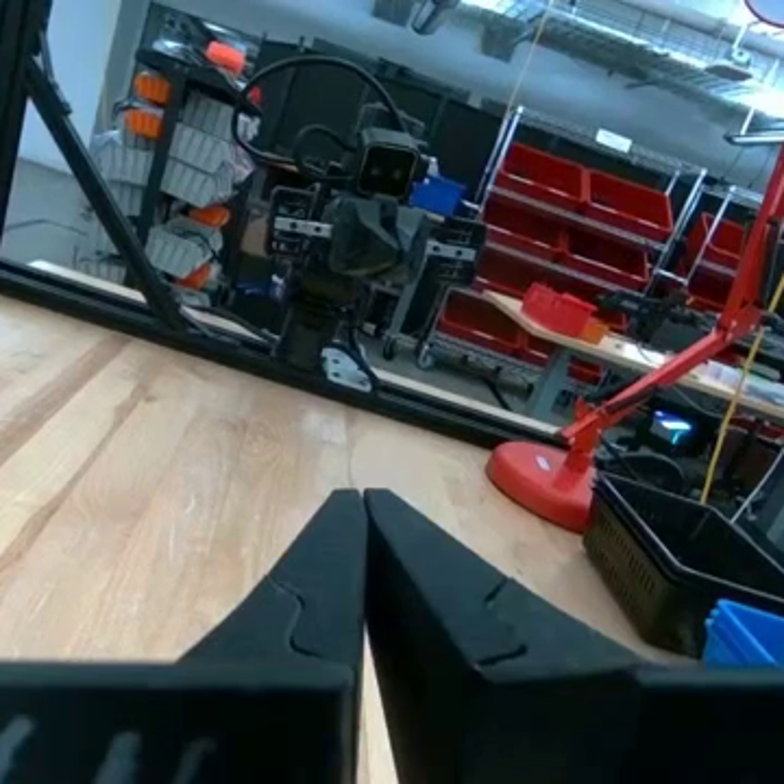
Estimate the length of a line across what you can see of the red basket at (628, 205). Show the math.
Real size ≈ 43.6 cm
Edge pixels: (589, 194), (672, 220)
Size in pixels = √((672 - 589)² + (220 - 194)²) = 87 px
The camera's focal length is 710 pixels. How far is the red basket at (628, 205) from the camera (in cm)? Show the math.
Distance = focal length × real size / size in pixels = 710 × 43.6 / 87 = 355.8 cm
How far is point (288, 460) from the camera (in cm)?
58.1
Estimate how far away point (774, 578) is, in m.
0.496
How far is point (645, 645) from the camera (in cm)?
48.4
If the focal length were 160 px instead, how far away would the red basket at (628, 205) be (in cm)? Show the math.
Distance = focal length × real size / size in pixels = 160 × 43.6 / 87 = 80.2 cm
